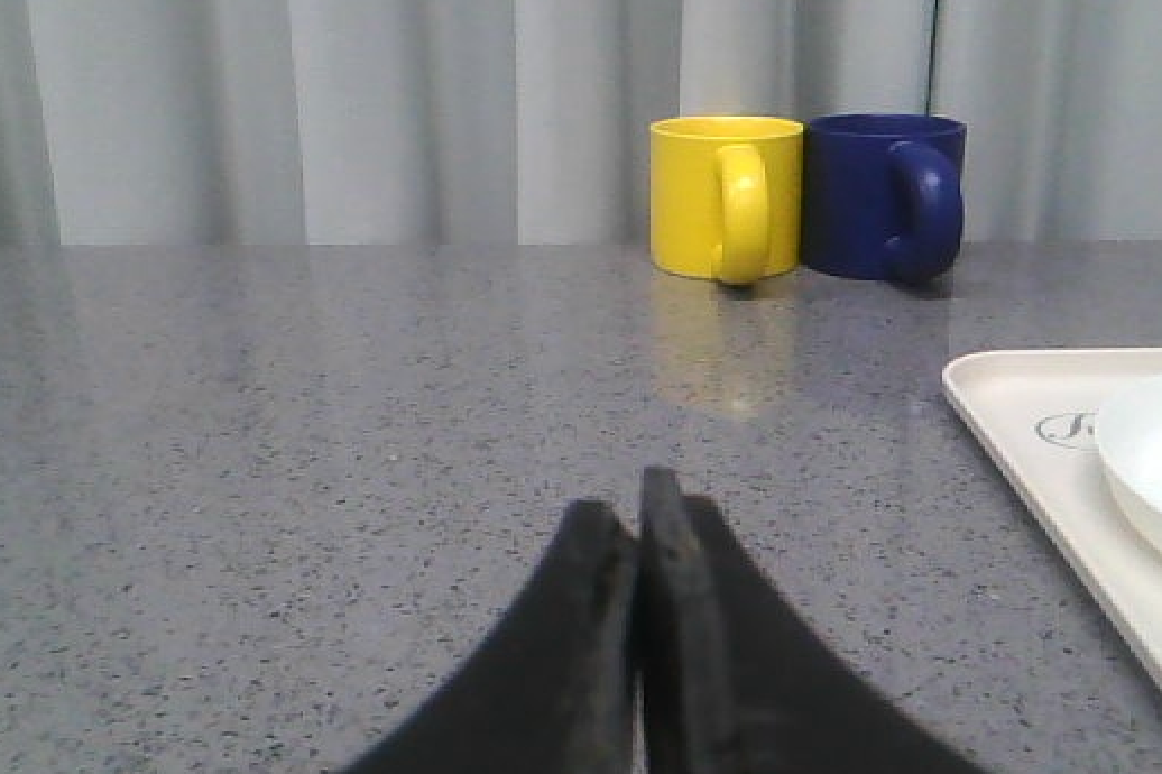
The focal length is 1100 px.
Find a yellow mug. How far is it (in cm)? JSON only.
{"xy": [725, 203], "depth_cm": 56.9}
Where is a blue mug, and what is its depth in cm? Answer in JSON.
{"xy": [880, 173], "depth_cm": 59.2}
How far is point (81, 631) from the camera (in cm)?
29.6
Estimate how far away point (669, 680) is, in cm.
9.8
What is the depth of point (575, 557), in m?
0.103
